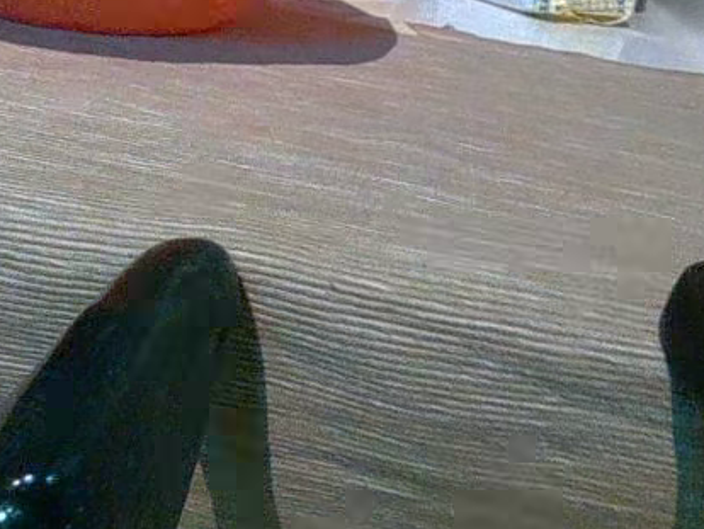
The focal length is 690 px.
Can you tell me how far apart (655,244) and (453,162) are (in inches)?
1.85

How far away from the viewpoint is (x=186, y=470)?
3.24 inches

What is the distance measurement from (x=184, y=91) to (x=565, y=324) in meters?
0.12

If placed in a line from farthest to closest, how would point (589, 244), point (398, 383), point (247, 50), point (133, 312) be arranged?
point (247, 50) > point (589, 244) > point (398, 383) > point (133, 312)

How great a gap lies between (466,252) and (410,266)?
11 mm

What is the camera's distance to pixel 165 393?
0.07 m

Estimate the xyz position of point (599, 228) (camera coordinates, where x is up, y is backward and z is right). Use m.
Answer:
(0.007, -0.126, 0.046)

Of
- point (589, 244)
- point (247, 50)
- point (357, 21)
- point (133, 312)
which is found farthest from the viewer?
point (357, 21)

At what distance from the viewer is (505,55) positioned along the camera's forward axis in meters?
0.27

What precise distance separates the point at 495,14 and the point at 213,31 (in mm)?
206

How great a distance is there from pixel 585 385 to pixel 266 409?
0.150 feet

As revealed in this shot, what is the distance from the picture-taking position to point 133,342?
7.1 centimetres

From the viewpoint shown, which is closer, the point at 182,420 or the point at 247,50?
the point at 182,420

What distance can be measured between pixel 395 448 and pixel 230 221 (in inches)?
1.72

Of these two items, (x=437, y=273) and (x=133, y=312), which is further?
(x=437, y=273)

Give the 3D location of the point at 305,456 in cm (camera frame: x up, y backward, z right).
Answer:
(-2.9, -10.5, -0.7)

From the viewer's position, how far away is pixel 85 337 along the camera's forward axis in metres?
0.07

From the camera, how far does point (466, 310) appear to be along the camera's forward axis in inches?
3.86

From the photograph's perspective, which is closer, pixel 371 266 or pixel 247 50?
pixel 371 266

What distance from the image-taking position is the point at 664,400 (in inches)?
3.60

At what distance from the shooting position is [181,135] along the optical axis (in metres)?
0.14

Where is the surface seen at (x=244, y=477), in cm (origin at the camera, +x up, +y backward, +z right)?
(-3.3, -10.8, -1.6)

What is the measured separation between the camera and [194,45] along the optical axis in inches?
8.41
